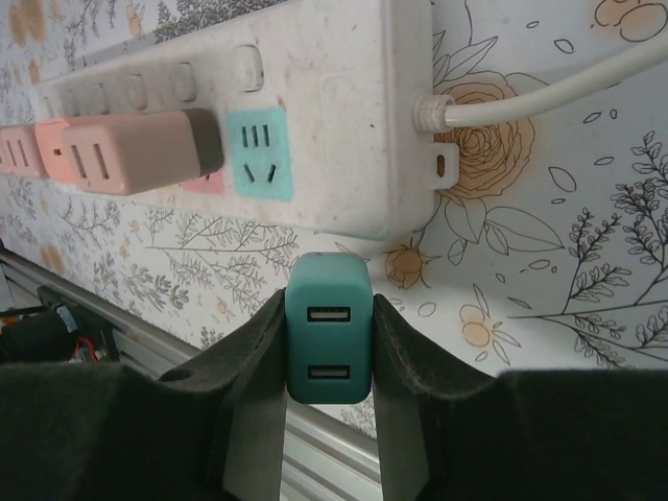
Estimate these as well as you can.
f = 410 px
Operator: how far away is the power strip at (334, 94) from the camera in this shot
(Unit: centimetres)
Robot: 12.9 cm
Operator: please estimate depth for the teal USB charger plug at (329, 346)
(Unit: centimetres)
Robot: 12.0 cm
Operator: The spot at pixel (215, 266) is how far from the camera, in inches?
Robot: 10.2 in
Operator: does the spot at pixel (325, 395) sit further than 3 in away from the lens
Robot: yes
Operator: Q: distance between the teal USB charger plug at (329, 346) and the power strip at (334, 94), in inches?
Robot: 3.1 in
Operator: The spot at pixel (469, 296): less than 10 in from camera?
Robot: yes
